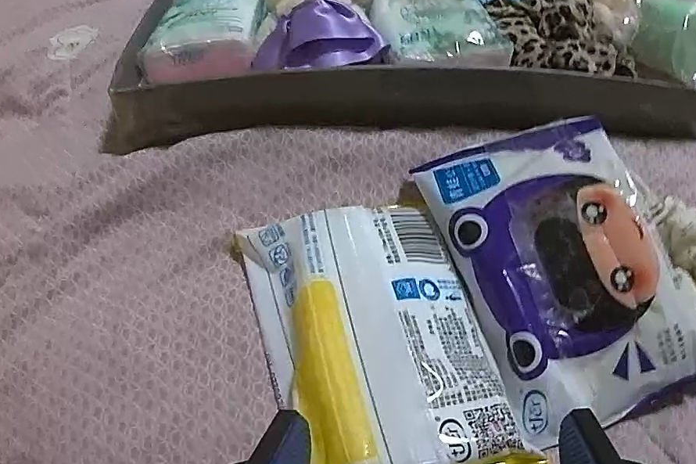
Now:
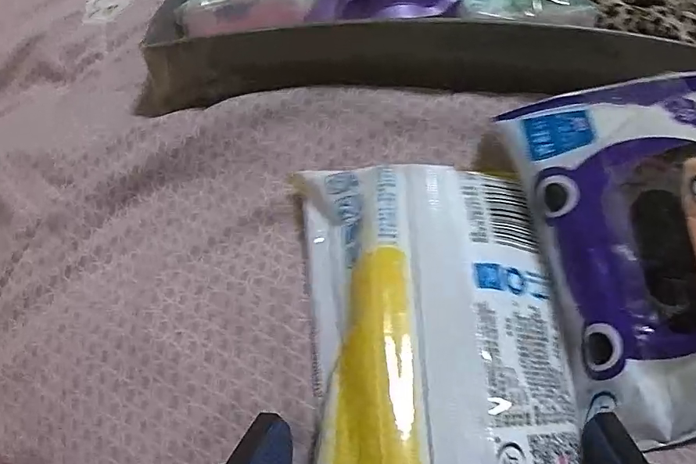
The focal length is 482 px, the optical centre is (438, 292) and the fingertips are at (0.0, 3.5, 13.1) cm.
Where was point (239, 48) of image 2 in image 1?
[196, 95]
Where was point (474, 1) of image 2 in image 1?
[402, 44]
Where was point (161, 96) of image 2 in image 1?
[125, 134]
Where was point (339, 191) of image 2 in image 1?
[271, 242]
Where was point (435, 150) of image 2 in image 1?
[366, 183]
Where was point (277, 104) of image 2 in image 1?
[229, 144]
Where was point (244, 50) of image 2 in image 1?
[200, 96]
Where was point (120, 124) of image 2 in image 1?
[90, 160]
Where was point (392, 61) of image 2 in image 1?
[329, 104]
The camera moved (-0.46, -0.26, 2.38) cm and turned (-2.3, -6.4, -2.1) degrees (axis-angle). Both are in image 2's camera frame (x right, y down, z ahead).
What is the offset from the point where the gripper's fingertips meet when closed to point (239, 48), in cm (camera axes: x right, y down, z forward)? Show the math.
Match in image 1: (196, 95)
Lens distortion: too large to triangulate
Depth ≈ 13.6 cm
Right of the camera ≈ -6.6 cm
Down from the camera ≈ -8.2 cm
Offset = (right, down, depth) − fingertips = (-6.6, -8.2, 13.6) − (0.0, 3.5, 13.1) = (-6.6, -11.7, 0.5) cm
Between the fingers? no
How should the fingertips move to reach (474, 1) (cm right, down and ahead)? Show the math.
Match in image 1: (402, 44)
Lens distortion: too large to triangulate
Depth ≈ 16.0 cm
Right of the camera ≈ 1.4 cm
Down from the camera ≈ -11.2 cm
Offset = (right, down, depth) − fingertips = (1.4, -11.2, 16.0) − (0.0, 3.5, 13.1) = (1.4, -14.7, 2.9) cm
Between the fingers? no
